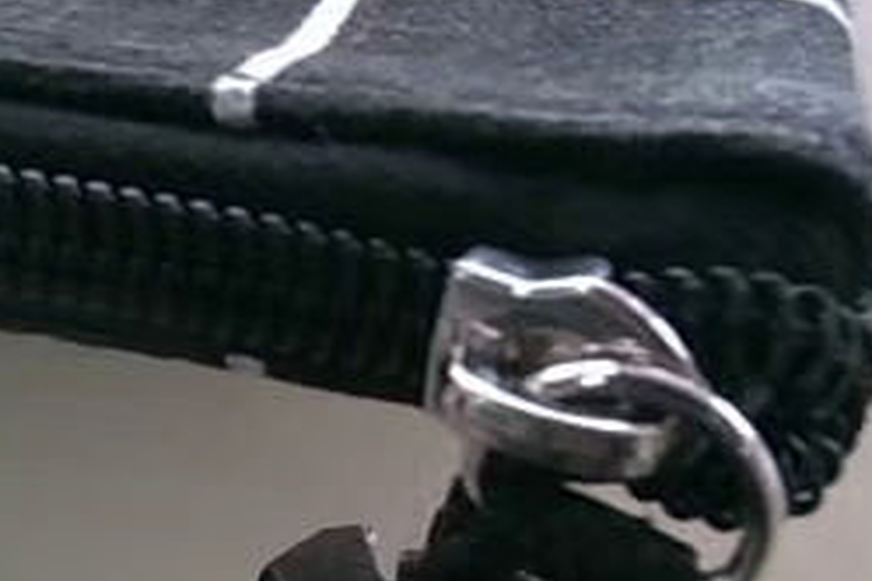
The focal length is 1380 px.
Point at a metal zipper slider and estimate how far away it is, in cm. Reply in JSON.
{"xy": [555, 369], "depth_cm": 7.1}
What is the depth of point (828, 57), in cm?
8.8
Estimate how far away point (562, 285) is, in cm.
7.0
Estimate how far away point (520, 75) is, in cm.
8.2
